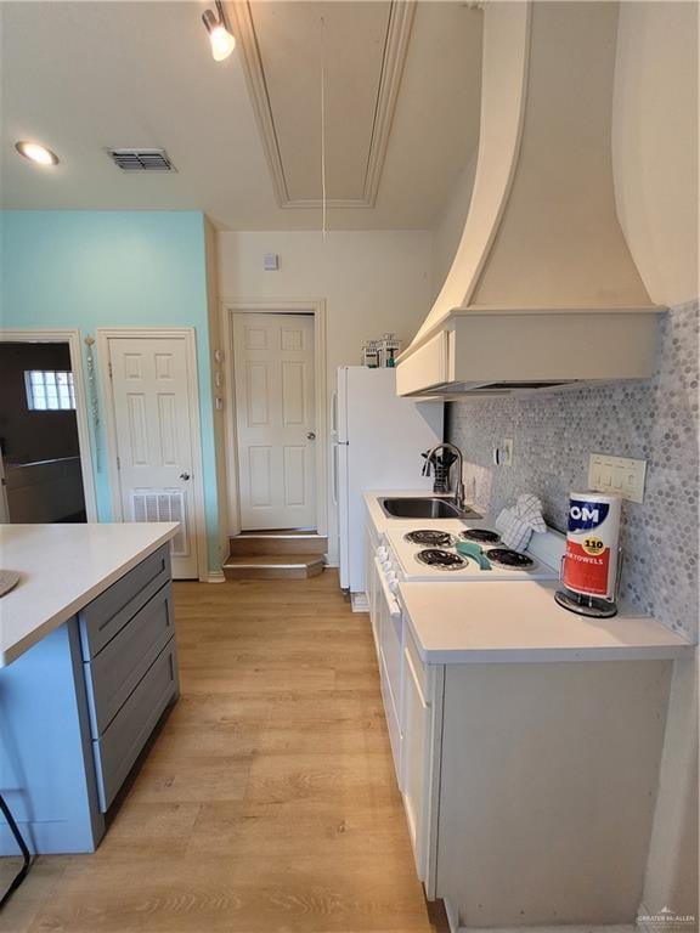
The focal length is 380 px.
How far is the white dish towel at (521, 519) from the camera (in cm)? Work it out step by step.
Endpoints: (501, 540), (543, 507)
True span ≈ 20.2 cm
Apparent span = sqrt((543 - 501)^2 + (540 - 507)^2) = 53 px
Distance from the camera = focal length * true span / apparent span = 380 * 20.2 / 53 = 144.8 cm
